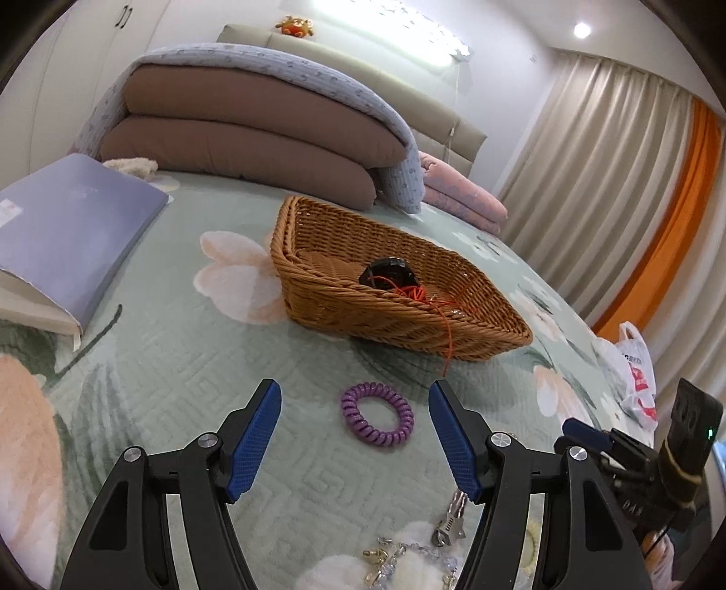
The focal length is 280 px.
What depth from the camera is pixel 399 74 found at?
1344mm

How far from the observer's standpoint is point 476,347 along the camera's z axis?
27.2 centimetres

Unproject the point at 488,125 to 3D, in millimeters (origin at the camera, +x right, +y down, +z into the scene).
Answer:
(1039, -1470, 1695)

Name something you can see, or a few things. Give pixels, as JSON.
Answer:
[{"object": "red cord", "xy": [422, 294]}, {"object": "wicker basket", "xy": [399, 290]}, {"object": "purple coil band", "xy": [378, 420]}, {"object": "fluffy white charm", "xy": [408, 557]}]

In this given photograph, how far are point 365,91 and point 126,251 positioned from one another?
529 millimetres

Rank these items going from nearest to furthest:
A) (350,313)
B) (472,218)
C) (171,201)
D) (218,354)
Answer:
(218,354), (350,313), (171,201), (472,218)

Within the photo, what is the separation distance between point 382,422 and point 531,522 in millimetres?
167

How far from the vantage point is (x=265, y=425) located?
9.4 centimetres

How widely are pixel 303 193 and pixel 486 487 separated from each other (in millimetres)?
586

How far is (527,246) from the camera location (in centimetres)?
178.3

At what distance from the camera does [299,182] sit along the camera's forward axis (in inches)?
20.34

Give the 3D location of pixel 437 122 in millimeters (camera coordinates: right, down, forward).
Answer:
(527, -1238, 1485)

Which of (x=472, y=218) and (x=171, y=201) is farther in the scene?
(x=472, y=218)

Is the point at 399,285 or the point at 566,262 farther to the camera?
the point at 566,262

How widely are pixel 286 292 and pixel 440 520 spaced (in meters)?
0.20

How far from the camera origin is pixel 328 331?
24.3cm

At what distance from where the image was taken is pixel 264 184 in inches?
19.83

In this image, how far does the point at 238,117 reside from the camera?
0.39m
